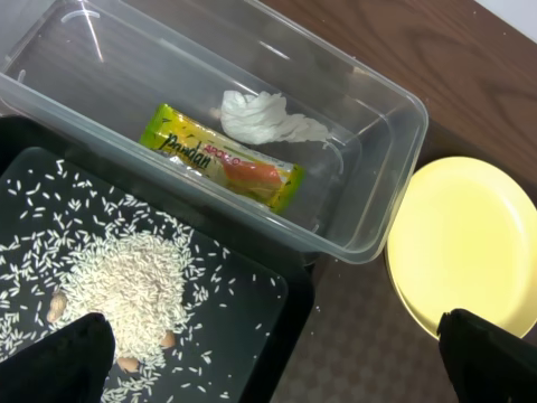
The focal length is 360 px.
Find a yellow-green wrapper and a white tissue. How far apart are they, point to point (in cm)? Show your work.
Yellow-green wrapper: pixel (260, 177), depth ≈ 31.0 cm
White tissue: pixel (256, 122), depth ≈ 30.3 cm
Gap across the image ≈ 4.5 cm
Depth gap = 31.0 - 30.3 = 0.7 cm
Distance = √(gap across the image² + depth gap²) = √(4.5² + 0.7²) = 4.6 cm
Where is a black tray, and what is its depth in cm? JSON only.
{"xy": [13, 147], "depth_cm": 28.0}
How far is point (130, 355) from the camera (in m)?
0.276
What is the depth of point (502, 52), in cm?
43.5
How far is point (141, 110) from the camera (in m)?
0.316
